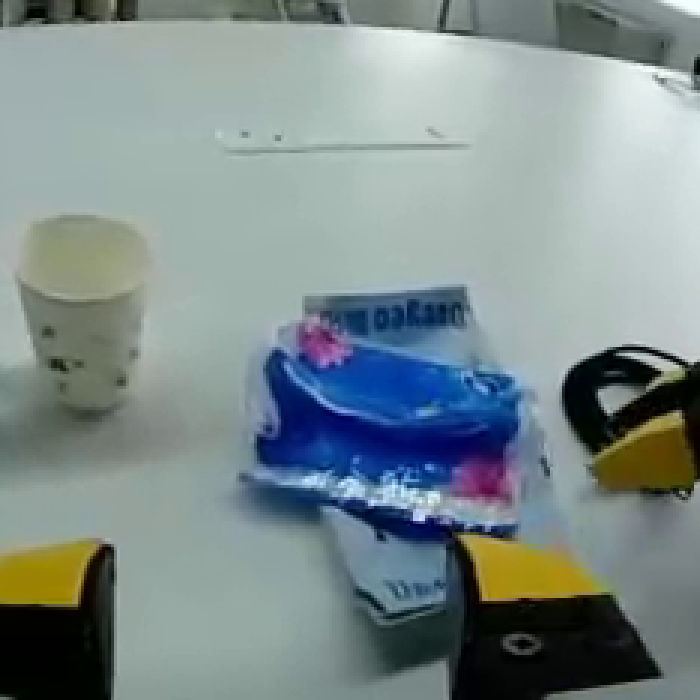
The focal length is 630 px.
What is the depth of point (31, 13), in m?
2.69
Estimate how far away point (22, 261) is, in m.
0.28
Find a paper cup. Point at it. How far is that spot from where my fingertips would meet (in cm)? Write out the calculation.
Where the fingertips would meet: at (269, 513), depth ≈ 12.4 cm
Paper cup: at (88, 261), depth ≈ 30.4 cm
Ahead = object depth − fingertip depth = 30.4 − 12.4 = 18.0 cm
Right of the fingertips ≈ -9.4 cm
Down from the fingertips ≈ -5.5 cm
Straight-line distance = √(ahead² + right² + down²) = √(18.0² + (-9.4)² + (-5.5)²) = 21.0 cm
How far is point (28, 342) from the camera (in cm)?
34.3
